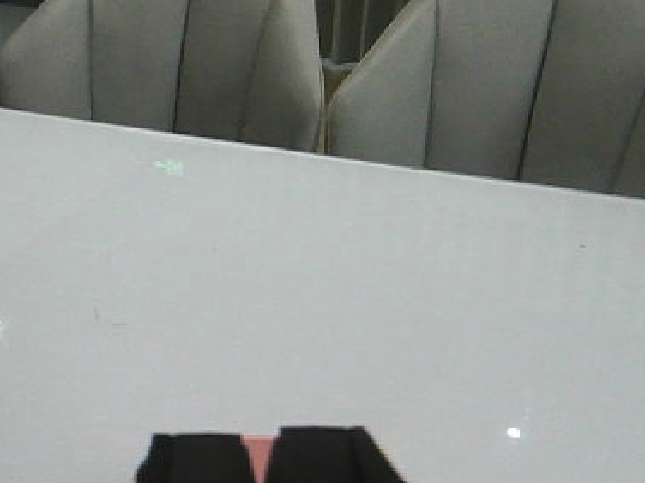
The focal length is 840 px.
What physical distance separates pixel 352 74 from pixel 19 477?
77.9 centimetres

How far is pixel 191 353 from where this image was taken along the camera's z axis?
0.551m

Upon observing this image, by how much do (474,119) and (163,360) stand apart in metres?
0.707

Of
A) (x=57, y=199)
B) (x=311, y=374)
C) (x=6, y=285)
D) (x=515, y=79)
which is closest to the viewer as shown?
(x=311, y=374)

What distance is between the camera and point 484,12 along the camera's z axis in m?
1.122

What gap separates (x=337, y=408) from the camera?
1.673 feet

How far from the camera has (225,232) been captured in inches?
28.51

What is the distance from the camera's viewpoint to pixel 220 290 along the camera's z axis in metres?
0.630

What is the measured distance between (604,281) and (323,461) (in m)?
0.615

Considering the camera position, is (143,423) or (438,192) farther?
(438,192)

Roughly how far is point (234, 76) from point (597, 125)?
0.484m

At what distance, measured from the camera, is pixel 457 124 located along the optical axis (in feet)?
3.719

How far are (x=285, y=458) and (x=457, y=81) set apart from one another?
1.058 meters

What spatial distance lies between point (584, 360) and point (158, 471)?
515 mm

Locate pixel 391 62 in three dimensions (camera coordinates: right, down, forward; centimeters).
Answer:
(8.8, -23.0, 110.2)

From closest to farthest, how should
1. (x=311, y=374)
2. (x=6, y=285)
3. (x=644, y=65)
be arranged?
(x=311, y=374), (x=6, y=285), (x=644, y=65)

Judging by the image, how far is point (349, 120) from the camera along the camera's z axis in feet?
3.557

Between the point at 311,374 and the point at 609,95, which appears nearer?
the point at 311,374

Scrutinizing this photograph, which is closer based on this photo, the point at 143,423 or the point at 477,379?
the point at 143,423

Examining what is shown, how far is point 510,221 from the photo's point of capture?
2.546ft

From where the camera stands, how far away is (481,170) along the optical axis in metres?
1.147

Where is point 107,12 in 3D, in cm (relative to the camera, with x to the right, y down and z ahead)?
(-31.3, -33.3, 121.4)

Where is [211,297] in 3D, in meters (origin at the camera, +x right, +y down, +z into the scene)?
(-0.083, 0.042, 0.621)
